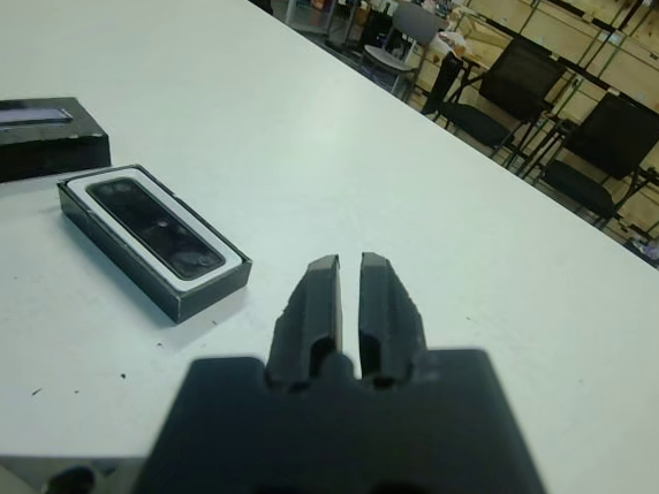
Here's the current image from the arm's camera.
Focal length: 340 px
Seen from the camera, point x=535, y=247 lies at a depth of 0.397 m.
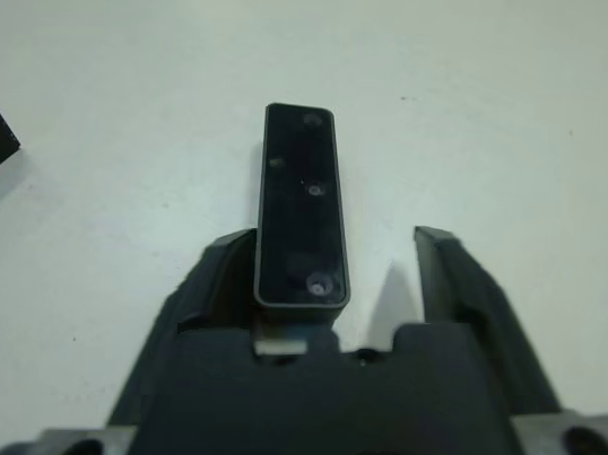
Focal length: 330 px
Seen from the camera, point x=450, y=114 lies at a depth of 0.180 m.
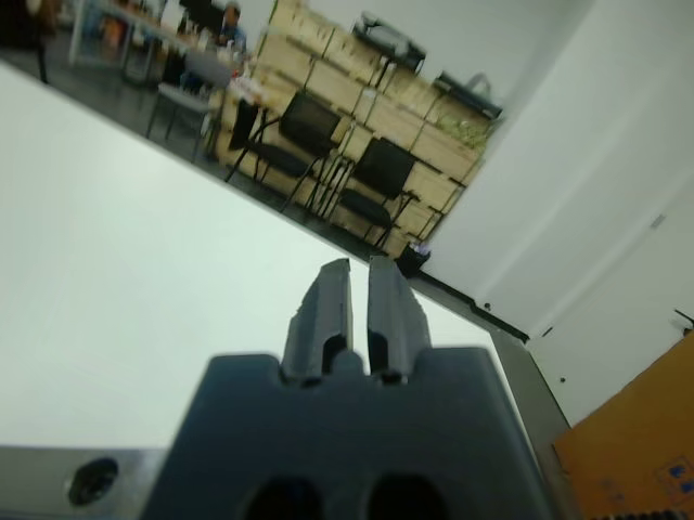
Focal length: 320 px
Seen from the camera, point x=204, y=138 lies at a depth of 2.606 m.
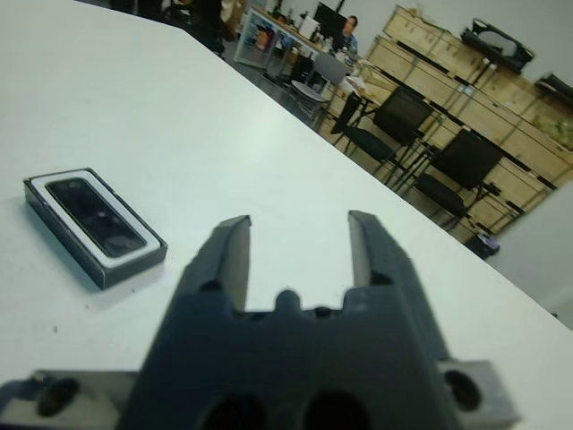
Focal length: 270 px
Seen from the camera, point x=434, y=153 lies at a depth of 2.192 m.
